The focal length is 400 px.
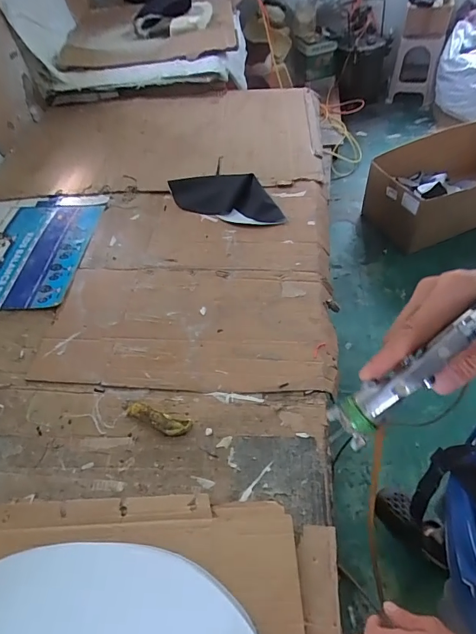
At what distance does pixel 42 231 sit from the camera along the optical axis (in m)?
1.239

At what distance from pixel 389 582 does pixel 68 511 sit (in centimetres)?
100.9

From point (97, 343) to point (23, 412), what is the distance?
0.687ft

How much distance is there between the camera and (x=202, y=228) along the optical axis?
1180 mm

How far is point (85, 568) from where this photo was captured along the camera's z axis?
54.7 cm

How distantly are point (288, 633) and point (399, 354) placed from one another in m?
0.466

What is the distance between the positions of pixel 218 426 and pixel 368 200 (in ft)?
5.815

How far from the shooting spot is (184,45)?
215.9 centimetres

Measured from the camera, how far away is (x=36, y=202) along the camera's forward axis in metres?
1.331

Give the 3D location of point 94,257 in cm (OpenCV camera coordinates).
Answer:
(-40.5, -16.8, 111.9)

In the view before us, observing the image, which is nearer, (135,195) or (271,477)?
(271,477)

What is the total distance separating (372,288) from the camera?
1934mm

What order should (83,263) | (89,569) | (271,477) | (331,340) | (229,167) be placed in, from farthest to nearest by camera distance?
1. (229,167)
2. (83,263)
3. (331,340)
4. (271,477)
5. (89,569)

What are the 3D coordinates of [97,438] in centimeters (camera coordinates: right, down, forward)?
(-27.6, 23.8, 77.7)

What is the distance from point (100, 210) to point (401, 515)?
135.6cm

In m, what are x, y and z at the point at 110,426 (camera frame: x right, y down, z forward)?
(-0.255, 0.218, 0.790)

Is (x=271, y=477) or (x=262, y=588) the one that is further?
(x=271, y=477)

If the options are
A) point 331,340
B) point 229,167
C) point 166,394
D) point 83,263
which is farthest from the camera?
point 229,167

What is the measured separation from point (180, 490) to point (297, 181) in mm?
982

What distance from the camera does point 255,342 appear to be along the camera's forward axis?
0.903 meters

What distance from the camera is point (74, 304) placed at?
1.034 m

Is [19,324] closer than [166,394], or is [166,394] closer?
[166,394]

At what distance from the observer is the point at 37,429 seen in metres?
0.799
